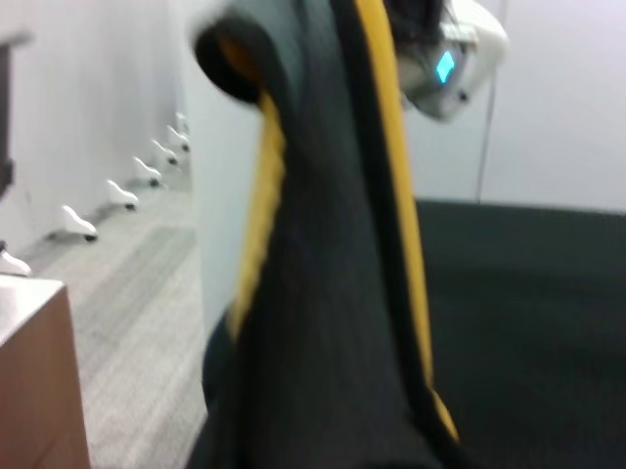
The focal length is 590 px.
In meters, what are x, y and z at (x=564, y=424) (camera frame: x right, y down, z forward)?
(0.162, 0.125, 0.395)

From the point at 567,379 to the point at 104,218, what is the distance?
2.66m

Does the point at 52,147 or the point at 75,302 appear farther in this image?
the point at 52,147

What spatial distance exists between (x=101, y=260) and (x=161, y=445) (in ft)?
3.69

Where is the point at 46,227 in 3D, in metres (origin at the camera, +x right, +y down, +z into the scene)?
(-1.145, -0.038, 2.508)

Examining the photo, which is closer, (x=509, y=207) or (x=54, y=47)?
(x=509, y=207)

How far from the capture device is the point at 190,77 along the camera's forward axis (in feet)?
2.56

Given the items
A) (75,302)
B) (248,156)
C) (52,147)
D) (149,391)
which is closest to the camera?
(248,156)

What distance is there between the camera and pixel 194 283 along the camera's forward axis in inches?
89.72

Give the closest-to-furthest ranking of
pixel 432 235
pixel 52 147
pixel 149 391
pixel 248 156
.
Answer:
pixel 432 235, pixel 248 156, pixel 149 391, pixel 52 147

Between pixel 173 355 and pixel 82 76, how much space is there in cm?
148.6

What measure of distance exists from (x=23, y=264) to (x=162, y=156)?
1506 millimetres

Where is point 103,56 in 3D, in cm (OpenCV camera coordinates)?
(-102.0, -85.2, 282.3)

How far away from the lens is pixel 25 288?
1.01 meters

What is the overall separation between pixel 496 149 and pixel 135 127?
2787mm

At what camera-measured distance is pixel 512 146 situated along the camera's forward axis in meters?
0.78

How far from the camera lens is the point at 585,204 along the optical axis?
80.8 centimetres

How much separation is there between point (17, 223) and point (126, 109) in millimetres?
1018

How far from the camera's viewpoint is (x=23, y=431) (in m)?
0.94

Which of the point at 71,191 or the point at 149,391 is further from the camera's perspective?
the point at 71,191

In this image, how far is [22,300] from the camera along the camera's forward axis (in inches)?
38.30

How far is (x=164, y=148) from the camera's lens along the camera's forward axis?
3657 mm

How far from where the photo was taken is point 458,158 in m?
0.80
